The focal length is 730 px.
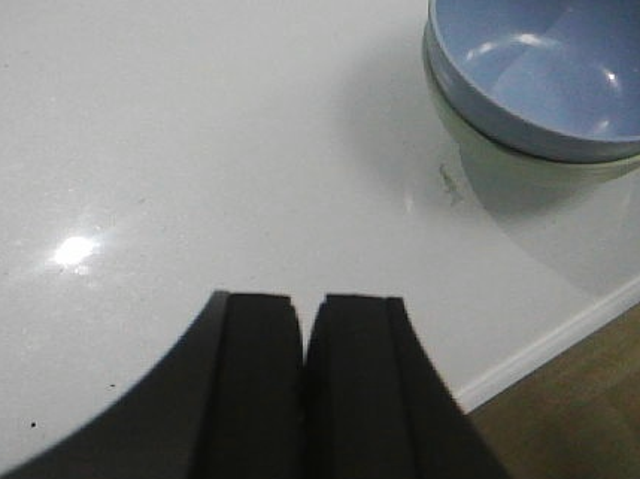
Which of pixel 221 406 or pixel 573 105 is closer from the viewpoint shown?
pixel 221 406

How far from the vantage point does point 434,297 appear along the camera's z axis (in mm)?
356

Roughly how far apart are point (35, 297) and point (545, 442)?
0.889 metres

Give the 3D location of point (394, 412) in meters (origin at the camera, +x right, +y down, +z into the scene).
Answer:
(0.009, 0.020, 0.087)

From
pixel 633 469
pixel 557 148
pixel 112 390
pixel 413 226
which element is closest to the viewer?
pixel 557 148

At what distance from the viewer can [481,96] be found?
0.305 metres

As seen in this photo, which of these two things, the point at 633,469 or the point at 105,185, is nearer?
the point at 105,185

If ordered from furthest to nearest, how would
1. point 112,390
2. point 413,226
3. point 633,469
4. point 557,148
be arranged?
point 633,469, point 413,226, point 112,390, point 557,148

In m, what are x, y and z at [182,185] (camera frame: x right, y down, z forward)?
(-0.073, -0.029, 0.389)

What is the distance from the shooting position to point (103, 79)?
42.2 cm

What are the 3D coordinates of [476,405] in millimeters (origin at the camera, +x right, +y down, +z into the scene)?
(70, 73, 336)

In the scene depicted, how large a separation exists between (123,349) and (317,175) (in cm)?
13.1

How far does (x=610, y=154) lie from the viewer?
0.309 m

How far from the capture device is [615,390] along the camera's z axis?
3.627 feet

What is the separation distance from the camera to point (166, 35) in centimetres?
43.5

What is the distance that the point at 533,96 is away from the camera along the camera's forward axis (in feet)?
1.248

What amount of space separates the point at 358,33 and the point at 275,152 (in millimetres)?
96

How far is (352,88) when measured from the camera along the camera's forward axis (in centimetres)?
41.2

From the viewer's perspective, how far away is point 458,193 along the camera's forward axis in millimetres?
380

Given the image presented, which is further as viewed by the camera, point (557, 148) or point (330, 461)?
point (557, 148)

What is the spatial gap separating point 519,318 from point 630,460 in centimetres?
83.4

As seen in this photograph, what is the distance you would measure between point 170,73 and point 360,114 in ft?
0.376

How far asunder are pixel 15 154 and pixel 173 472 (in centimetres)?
37.1
